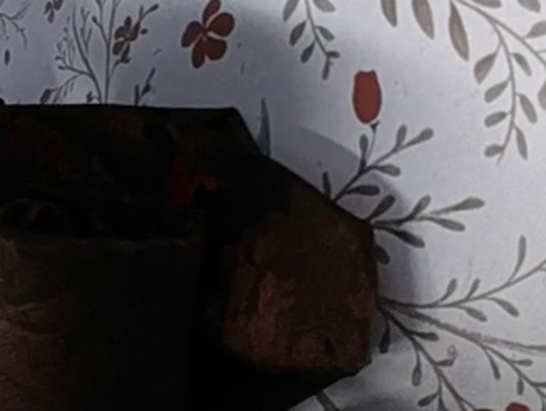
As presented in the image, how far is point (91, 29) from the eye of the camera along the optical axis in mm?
166

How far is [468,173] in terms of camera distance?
8.5 cm

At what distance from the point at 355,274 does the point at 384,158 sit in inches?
0.79

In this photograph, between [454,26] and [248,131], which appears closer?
[454,26]

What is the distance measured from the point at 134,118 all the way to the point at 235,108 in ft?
0.07

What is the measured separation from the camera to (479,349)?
8.2 centimetres

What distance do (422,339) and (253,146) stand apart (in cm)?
5.0

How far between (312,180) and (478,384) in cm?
4.7

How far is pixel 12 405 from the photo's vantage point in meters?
0.07

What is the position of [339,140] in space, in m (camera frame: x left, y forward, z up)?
(-0.012, 0.102, 0.012)

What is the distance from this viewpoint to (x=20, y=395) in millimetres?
71

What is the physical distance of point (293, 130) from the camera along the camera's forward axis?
0.11m

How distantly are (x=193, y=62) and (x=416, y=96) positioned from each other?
0.196 ft

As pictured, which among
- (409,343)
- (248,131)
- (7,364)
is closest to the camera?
(7,364)

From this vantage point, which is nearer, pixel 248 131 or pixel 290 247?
pixel 290 247

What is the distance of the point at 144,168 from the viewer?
10.4 cm

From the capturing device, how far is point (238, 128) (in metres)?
0.12

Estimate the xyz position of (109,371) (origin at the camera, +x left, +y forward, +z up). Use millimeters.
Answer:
(22, 74, -23)

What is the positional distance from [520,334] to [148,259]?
0.05m

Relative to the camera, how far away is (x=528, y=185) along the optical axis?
3.10 inches

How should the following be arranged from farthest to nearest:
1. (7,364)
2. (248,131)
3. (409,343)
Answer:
1. (248,131)
2. (409,343)
3. (7,364)

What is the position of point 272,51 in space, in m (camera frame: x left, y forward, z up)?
(0.000, 0.114, 0.031)

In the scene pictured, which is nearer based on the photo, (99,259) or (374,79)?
(99,259)
